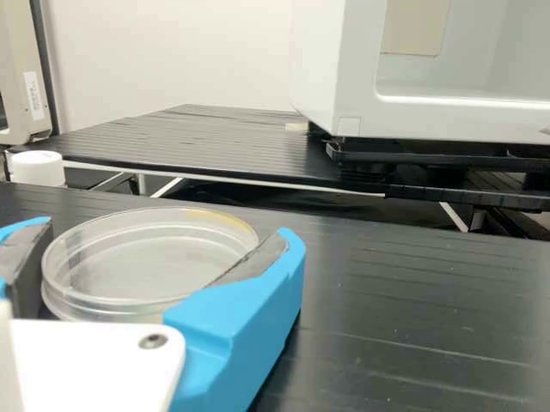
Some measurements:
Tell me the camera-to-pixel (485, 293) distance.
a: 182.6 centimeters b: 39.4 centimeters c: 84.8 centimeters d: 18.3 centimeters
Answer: d: 18.3 centimeters
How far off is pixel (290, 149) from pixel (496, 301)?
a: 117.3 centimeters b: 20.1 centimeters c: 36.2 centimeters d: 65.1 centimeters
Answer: c: 36.2 centimeters
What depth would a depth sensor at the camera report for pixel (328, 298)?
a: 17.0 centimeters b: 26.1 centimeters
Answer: a: 17.0 centimeters
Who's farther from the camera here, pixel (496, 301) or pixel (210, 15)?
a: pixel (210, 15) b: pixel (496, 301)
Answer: a: pixel (210, 15)
